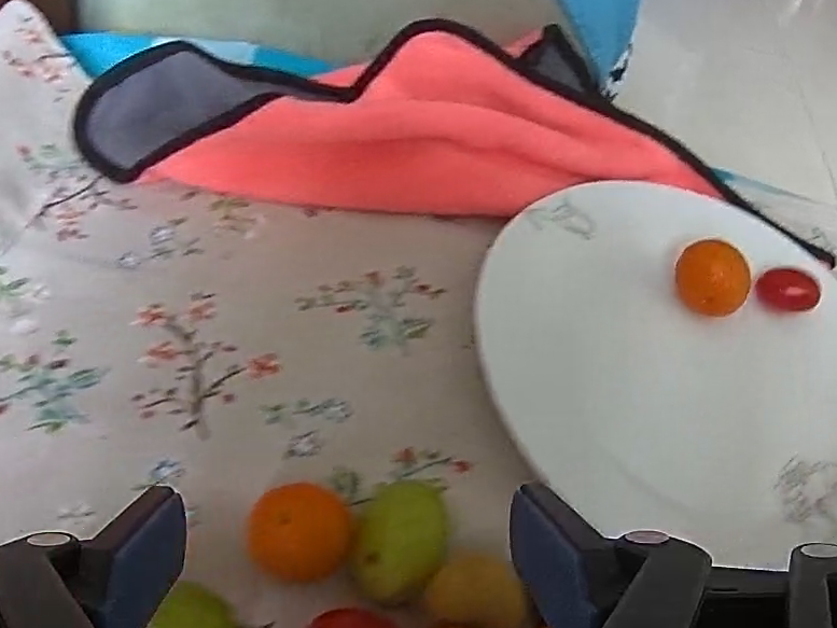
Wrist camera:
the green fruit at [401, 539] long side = 3.6cm
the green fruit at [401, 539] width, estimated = 2.6cm
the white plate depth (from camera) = 28.6cm
